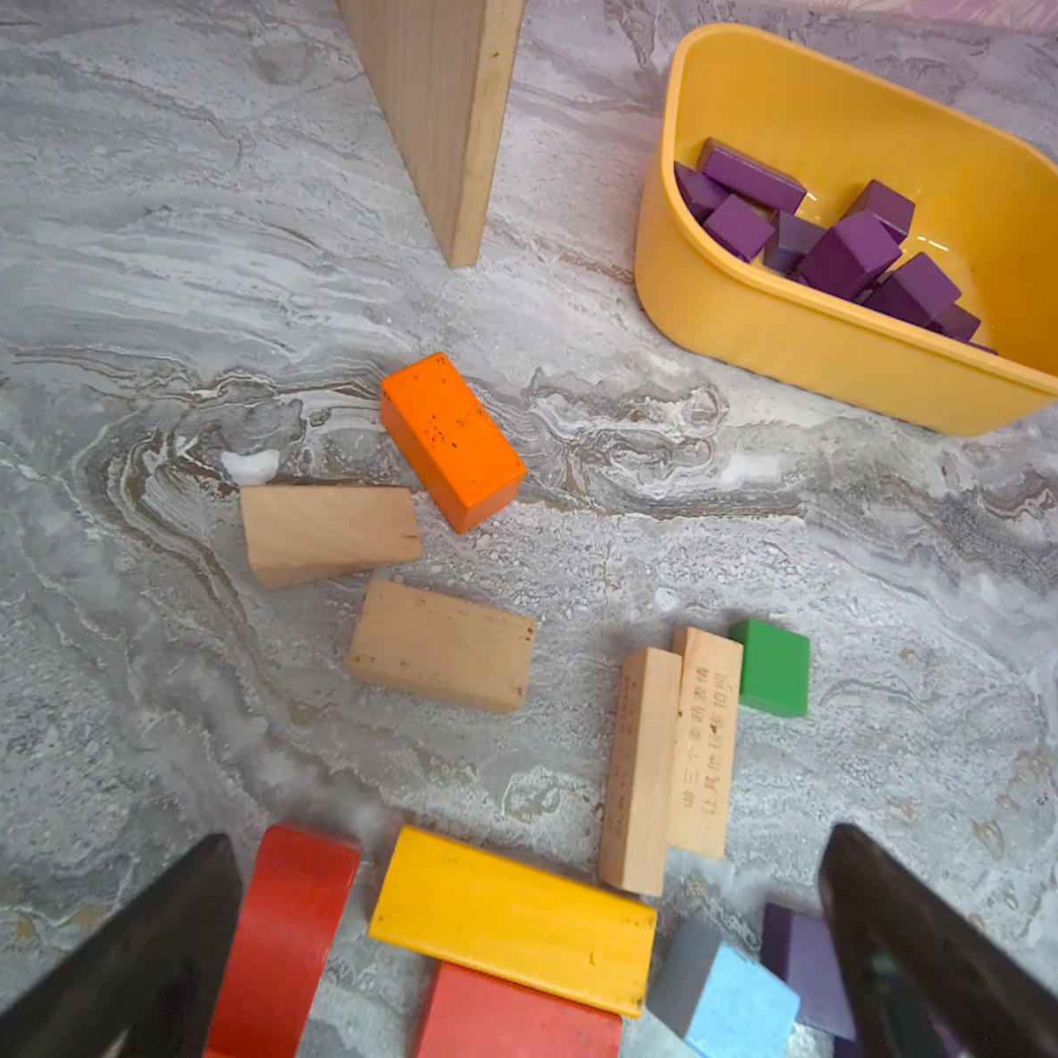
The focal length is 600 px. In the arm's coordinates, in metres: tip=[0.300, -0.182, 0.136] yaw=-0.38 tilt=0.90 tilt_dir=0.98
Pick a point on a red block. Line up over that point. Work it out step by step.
Red block: pixel (489, 1016)
Where the gripper would land: (443, 820)
Error right in the picture ≈ 0.015 m
Error up in the picture ≈ -0.049 m
Picture right, in the arm's axes = (cos(yaw), sin(yaw)) = (cos(-0.38), sin(-0.38)) = (0.929, -0.371)
Picture up, in the arm's axes = (-sin(yaw), cos(yaw)) = (0.371, 0.929)
Move = error right * picture right + error up * picture up = 0.015 * (0.929, -0.371) + (-0.049) * (0.371, 0.929) = (-0.004, -0.051) m
Target = tip + move = (0.300, -0.182) + (-0.004, -0.051) = (0.296, -0.233) m
Length of the move = sqrt((-0.004)^2 + (-0.051)^2) = 0.051 m
Lined up before the move (within 0.02 m)? 0.051 >= 0.02, so no
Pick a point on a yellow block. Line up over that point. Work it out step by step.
Yellow block: pixel (472, 909)
Where the gripper would land: (443, 820)
Error right in the picture ≈ 0.009 m
Error up in the picture ≈ -0.022 m
Picture right, in the arm's axes = (cos(yaw), sin(yaw)) = (cos(-0.38), sin(-0.38)) = (0.929, -0.371)
Picture up, in the arm's axes = (-sin(yaw), cos(yaw)) = (0.371, 0.929)
Move = error right * picture right + error up * picture up = 0.009 * (0.929, -0.371) + (-0.022) * (0.371, 0.929) = (0.000, -0.024) m
Target = tip + move = (0.300, -0.182) + (0.000, -0.024) = (0.300, -0.206) m
Length of the move = sqrt(0.000^2 + (-0.024)^2) = 0.024 m
Lined up before the move (within 0.02 m)? 0.024 >= 0.02, so no
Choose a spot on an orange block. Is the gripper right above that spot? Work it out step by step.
Orange block: pixel (460, 453)
Where the gripper would land: (443, 820)
Error right in the picture ≈ -0.003 m
Error up in the picture ≈ 0.120 m
Picture right, in the arm's axes = (cos(yaw), sin(yaw)) = (cos(-0.38), sin(-0.38)) = (0.929, -0.371)
Picture up, in the arm's axes = (-sin(yaw), cos(yaw)) = (0.371, 0.929)
Move = error right * picture right + error up * picture up = -0.003 * (0.929, -0.371) + 0.120 * (0.371, 0.929) = (0.042, 0.113) m
Target = tip + move = (0.300, -0.182) + (0.042, 0.113) = (0.342, -0.069) m
Length of the move = sqrt(0.042^2 + 0.113^2) = 0.121 m
Lined up (within 0.02 m)? 0.121 >= 0.02, so no
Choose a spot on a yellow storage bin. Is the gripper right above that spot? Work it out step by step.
Yellow storage bin: pixel (1007, 226)
Where the gripper would land: (443, 820)
Error right in the picture ≈ 0.312 m
Error up in the picture ≈ 0.295 m
Picture right, in the arm's axes = (cos(yaw), sin(yaw)) = (cos(-0.38), sin(-0.38)) = (0.929, -0.371)
Picture up, in the arm's axes = (-sin(yaw), cos(yaw)) = (0.371, 0.929)
Move = error right * picture right + error up * picture up = 0.312 * (0.929, -0.371) + 0.295 * (0.371, 0.929) = (0.399, 0.158) m
Target = tip + move = (0.300, -0.182) + (0.399, 0.158) = (0.699, -0.024) m
Length of the move = sqrt(0.399^2 + 0.158^2) = 0.429 m
Lined up (within 0.02 m)? 0.429 >= 0.02, so no
